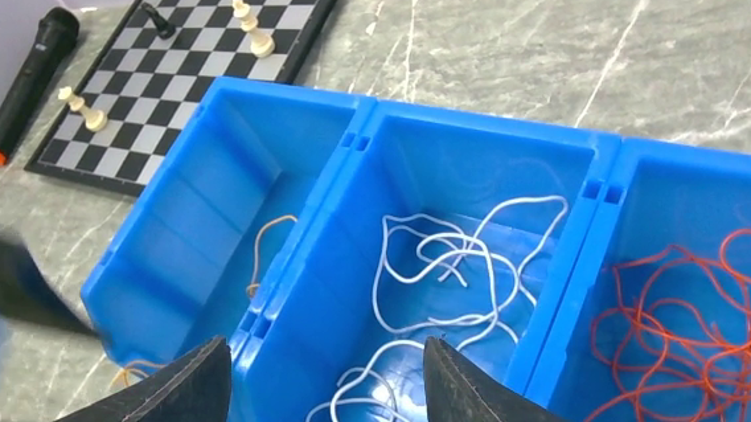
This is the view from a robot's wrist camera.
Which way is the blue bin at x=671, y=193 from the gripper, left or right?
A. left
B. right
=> B
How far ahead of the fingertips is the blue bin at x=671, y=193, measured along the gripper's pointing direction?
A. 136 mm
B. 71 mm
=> A
